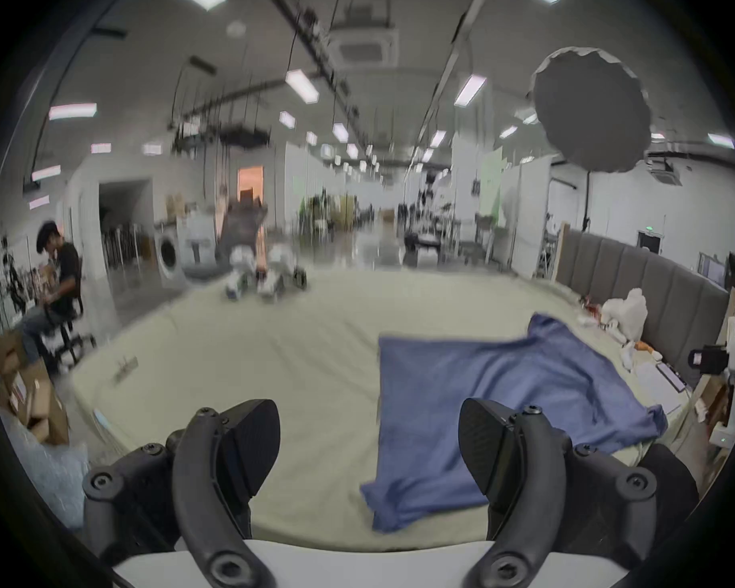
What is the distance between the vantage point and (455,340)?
56.8cm

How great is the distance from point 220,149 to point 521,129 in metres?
9.63

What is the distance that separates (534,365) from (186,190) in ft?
26.72

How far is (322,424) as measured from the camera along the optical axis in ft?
1.06

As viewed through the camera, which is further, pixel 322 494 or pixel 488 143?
pixel 488 143

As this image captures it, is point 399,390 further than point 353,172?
No

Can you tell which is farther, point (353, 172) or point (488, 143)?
point (353, 172)

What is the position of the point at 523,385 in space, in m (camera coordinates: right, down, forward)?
(0.333, 0.194, 0.385)

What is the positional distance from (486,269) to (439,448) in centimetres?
373.6

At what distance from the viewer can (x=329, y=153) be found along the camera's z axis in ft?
21.29

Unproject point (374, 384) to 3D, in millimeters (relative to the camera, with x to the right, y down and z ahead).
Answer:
(13, 177, 418)

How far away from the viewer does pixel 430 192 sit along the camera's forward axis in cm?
390.3

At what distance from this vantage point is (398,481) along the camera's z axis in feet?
0.77

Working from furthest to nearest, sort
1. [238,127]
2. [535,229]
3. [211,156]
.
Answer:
[211,156] → [238,127] → [535,229]

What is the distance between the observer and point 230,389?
0.38 m

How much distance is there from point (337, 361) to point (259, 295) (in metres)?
0.54

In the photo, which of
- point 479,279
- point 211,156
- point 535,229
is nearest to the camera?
point 479,279

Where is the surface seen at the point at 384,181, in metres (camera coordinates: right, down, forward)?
(0.552, -3.721, 6.883)

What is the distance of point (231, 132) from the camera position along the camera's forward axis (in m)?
4.60

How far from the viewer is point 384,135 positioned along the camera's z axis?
6376 millimetres

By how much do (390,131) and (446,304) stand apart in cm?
776.5

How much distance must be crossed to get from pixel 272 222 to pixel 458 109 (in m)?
6.53

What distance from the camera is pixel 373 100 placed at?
5.77 metres
